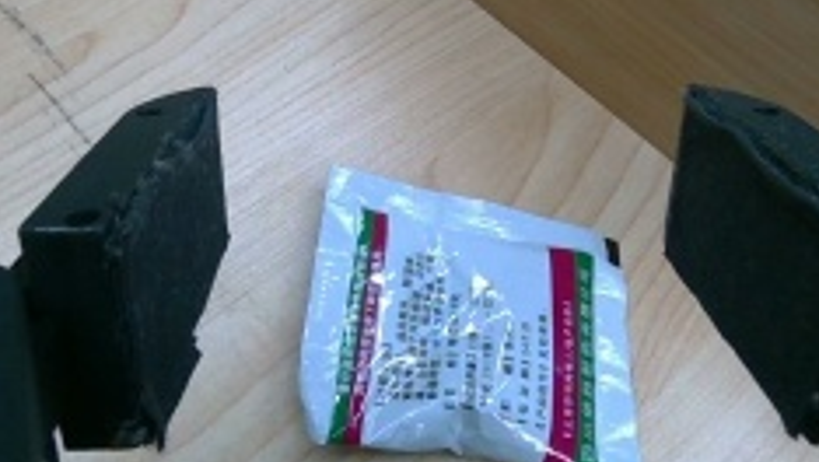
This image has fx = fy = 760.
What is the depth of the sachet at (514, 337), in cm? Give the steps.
Real size ≈ 7.9 cm
Endpoints: (309, 301), (626, 357)
Size in the image = √((626 - 309)² + (357 - 301)²) = 322 px
Distance = focal length · real size / size in the image = 760 · 7.9 / 322 = 18.6 cm
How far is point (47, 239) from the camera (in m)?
0.071
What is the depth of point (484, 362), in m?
0.175
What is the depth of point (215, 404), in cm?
17.2
